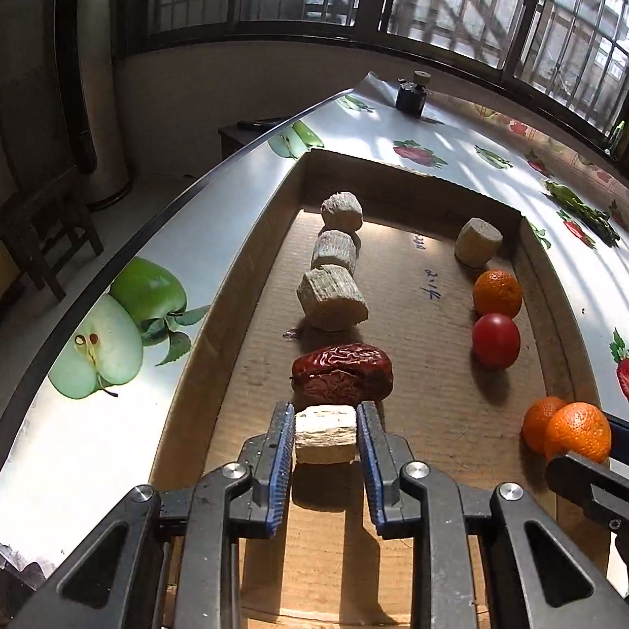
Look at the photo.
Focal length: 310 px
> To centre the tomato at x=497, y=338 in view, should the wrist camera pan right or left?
right
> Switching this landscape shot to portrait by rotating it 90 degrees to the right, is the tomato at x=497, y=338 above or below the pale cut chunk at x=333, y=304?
below
